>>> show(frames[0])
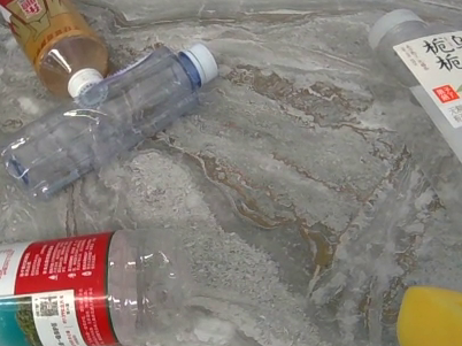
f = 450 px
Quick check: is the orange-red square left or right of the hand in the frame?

Right.

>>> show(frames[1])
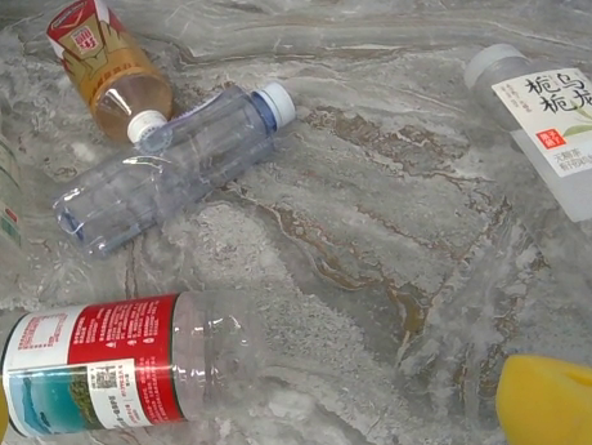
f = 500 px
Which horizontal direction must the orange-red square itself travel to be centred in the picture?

Left.

